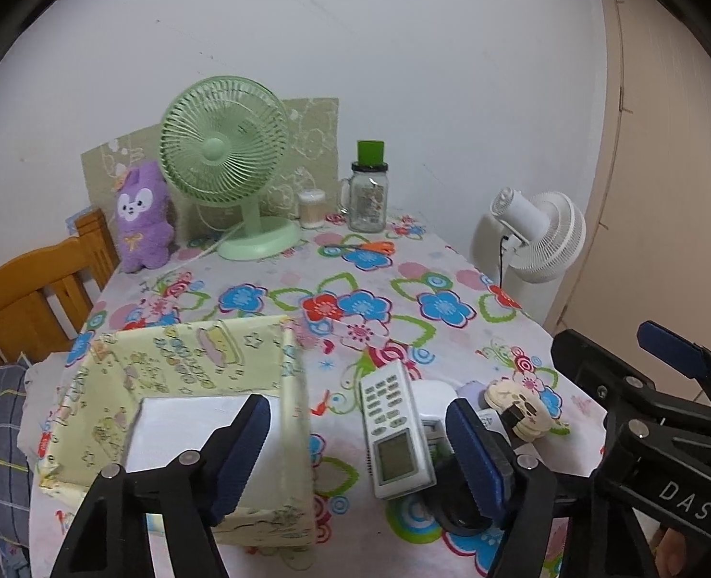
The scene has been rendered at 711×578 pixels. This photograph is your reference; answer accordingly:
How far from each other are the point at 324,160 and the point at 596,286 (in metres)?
1.166

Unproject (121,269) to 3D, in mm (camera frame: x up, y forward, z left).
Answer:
(61, 509, 523)

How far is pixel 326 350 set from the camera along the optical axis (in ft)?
1.071

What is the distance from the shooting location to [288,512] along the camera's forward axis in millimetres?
105

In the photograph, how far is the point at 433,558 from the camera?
143mm

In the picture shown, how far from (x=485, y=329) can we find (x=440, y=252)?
217 millimetres

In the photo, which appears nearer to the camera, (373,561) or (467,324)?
(373,561)

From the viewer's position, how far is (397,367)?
0.259 metres

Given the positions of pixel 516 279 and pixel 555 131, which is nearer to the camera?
pixel 555 131

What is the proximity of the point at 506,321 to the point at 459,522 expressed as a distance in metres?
0.289

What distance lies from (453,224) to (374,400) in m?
0.718

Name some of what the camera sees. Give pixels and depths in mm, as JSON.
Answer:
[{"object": "yellow fabric box", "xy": [194, 355], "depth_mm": 225}]

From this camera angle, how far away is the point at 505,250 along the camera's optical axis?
74.7cm

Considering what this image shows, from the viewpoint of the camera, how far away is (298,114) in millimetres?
554

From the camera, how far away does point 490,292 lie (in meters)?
0.434

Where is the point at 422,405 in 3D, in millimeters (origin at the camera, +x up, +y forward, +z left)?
(-106, 251, -61)

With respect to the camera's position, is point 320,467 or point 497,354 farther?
point 497,354

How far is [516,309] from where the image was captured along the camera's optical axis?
40.0 cm
